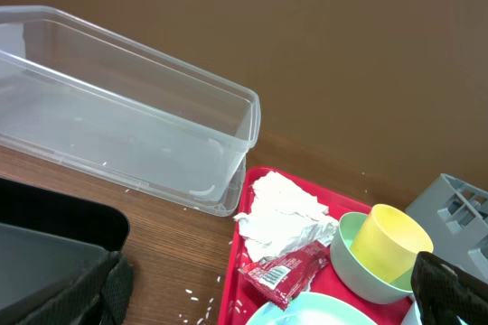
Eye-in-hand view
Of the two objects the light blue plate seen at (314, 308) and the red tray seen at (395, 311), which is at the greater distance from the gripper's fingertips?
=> red tray
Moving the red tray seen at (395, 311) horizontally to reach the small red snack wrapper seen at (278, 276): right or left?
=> left
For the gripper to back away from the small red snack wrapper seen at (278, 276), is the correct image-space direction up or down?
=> up
